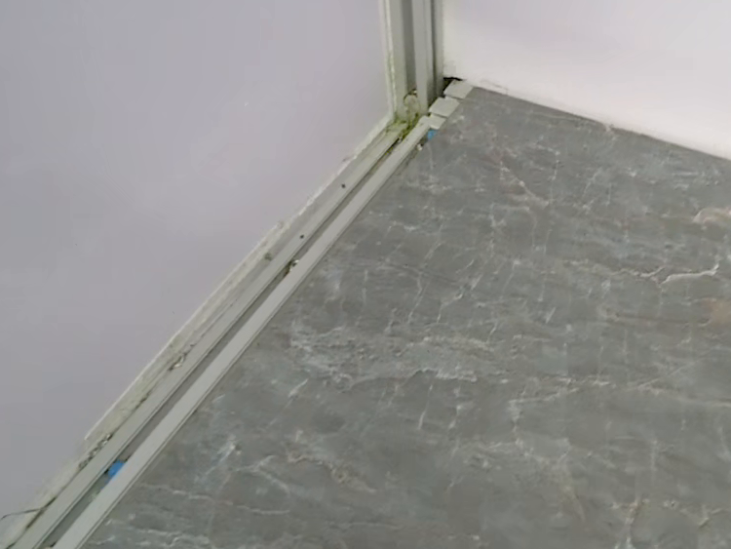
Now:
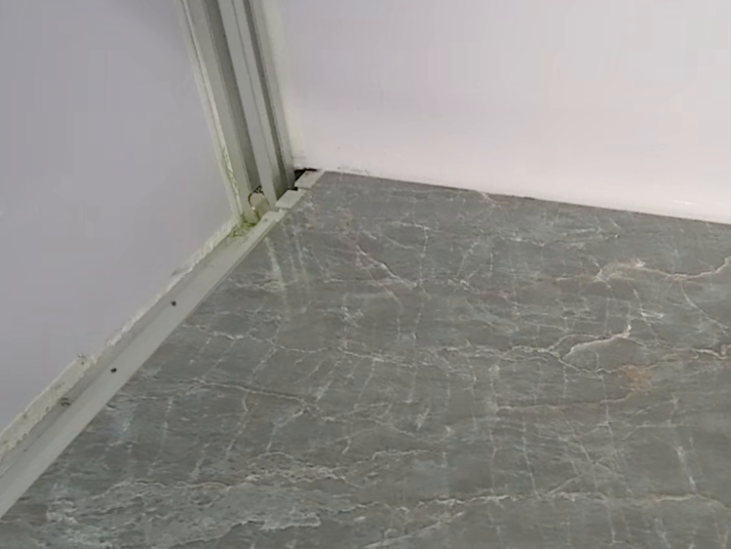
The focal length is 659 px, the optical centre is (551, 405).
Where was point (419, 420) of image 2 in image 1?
[547, 316]
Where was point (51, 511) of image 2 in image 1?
[293, 340]
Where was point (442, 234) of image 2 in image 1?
[571, 160]
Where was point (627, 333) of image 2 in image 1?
[714, 270]
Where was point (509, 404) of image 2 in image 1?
[615, 314]
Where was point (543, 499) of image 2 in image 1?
[635, 389]
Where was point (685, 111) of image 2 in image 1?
out of view
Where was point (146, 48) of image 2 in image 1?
out of view
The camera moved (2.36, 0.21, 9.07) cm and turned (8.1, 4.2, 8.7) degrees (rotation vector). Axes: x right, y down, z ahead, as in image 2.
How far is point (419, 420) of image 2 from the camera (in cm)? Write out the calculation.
Same point in image 1: (547, 316)
Lens distortion: small
With the camera's turn undone = (547, 316) rotated by (-8.1, -4.2, -8.7) degrees = (493, 415)
Parallax in x = 493 - 419 = 74 px
Pixels from centre = 493 - 551 = -58 px
Depth = (focal length * move right - pixels from centre * move ahead) / parallax = (659 * 2.36 - (-58) * 9.07) / 74 = (1555.24 - (-526.06)) / 74 = 2081.3 / 74 = 28.1 cm
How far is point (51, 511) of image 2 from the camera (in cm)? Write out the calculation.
Same point in image 1: (293, 340)
Lens distortion: small
With the camera's turn undone = (293, 340) rotated by (-8.1, -4.2, -8.7) degrees = (236, 477)
Parallax in x = 236 - 51 = 185 px
Pixels from centre = 236 - 551 = -315 px
Depth = (focal length * move right - pixels from centre * move ahead) / parallax = (659 * 2.36 - (-315) * 9.07) / 185 = (1555.24 - (-2857.05)) / 185 = 4412.29 / 185 = 23.9 cm
